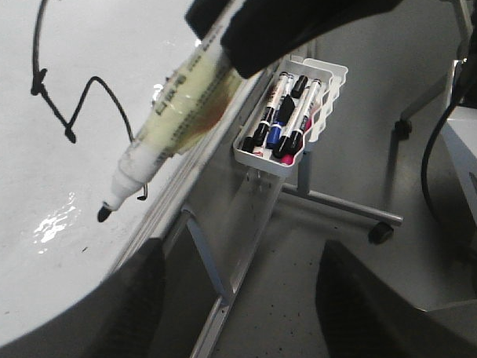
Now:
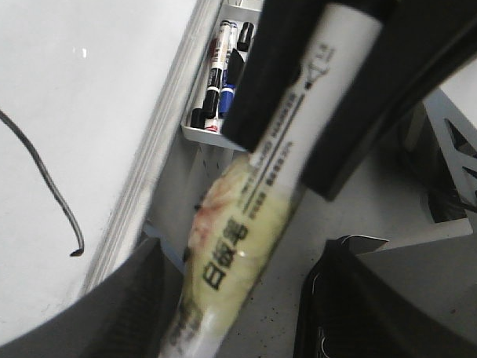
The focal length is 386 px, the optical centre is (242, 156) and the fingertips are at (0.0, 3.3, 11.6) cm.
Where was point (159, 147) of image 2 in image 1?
[211, 142]
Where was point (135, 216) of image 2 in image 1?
[185, 185]
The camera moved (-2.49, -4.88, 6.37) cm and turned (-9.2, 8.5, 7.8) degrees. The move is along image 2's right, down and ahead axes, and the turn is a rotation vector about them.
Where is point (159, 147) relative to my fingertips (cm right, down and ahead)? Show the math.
In image 1: (211, 142)
Lens distortion: small
With the camera's turn undone = (211, 142) rotated by (9.2, -8.5, -7.8) degrees = (145, 87)
Shift in y = 87 − 147 = -60 px
Pixels from centre = 87 − 156 = -69 px
Depth = (focal length × move down − pixels from centre × move ahead) / shift = (386 × (-4.88) − (-69) × 6.37) / (-60) = (-1883.68 − (-439.53)) / (-60) = -1444.15 / (-60) = 24.1 cm
Right of the camera = (x − centre x) × depth / focal length = (159 − 242) × 24.1 / 386 = -5.2 cm
Down from the camera = (y − centre y) × depth / focal length = (147 − 156) × 24.1 / 386 = -0.6 cm
Offset = (right, down, depth) − fingertips = (-5.2, -0.6, 24.1) − (0.0, 3.3, 11.6) = (-5.2, -3.9, 12.5) cm
Between the fingers? no
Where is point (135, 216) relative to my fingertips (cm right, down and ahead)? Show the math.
In image 1: (185, 185)
Lens distortion: small
With the camera's turn undone = (185, 185) rotated by (9.2, -8.5, -7.8) degrees = (125, 135)
Shift in y = 135 − 216 = -81 px
Pixels from centre = 135 − 156 = -21 px
Depth = (focal length × move down − pixels from centre × move ahead) / shift = (386 × (-4.88) − (-21) × 6.37) / (-81) = (-1883.68 − (-133.77)) / (-81) = -1749.91 / (-81) = 21.6 cm
Right of the camera = (x − centre x) × depth / focal length = (135 − 242) × 21.6 / 386 = -6.0 cm
Down from the camera = (y − centre y) × depth / focal length = (216 − 156) × 21.6 / 386 = 3.4 cm
Offset = (right, down, depth) − fingertips = (-6.0, 3.4, 21.6) − (0.0, 3.3, 11.6) = (-6.0, 0.1, 10.0) cm
Between the fingers? no
